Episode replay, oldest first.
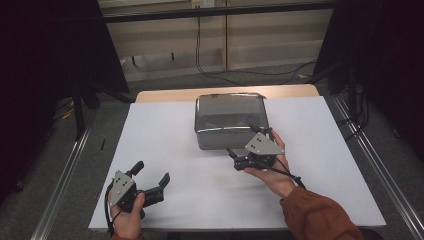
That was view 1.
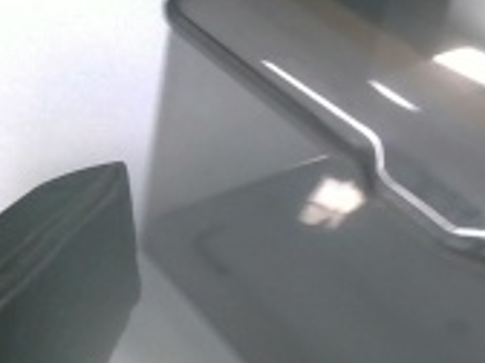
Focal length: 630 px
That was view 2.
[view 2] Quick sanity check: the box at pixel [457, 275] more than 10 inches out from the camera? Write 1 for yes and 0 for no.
0

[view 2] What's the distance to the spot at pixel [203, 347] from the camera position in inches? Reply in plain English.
The spot at pixel [203, 347] has a depth from the camera of 8.7 inches.

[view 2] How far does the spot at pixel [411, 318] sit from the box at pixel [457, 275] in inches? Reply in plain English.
The box at pixel [457, 275] and the spot at pixel [411, 318] sit about 0.8 inches from each other.

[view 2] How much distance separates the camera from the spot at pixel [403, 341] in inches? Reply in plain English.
Measured from the camera, the spot at pixel [403, 341] is 6.2 inches away.

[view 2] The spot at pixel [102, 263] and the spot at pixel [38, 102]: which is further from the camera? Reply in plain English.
Ranking the spot at pixel [102, 263] and the spot at pixel [38, 102] by depth, the farther comes out as the spot at pixel [38, 102].

